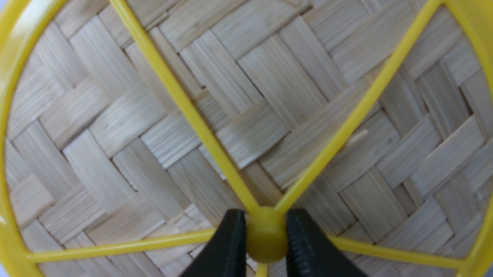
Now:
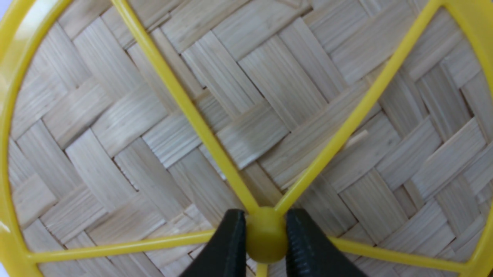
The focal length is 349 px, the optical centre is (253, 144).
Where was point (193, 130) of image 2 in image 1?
moved
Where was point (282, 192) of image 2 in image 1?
moved
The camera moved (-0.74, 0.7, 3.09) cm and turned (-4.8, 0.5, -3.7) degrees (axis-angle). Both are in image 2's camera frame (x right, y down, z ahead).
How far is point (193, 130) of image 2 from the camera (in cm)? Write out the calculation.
Same point in image 1: it moved, so can't triangulate
Depth by eye ~ 11.1 cm
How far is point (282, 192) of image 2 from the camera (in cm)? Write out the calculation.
Same point in image 1: it moved, so can't triangulate
Depth by eye ~ 11.5 cm
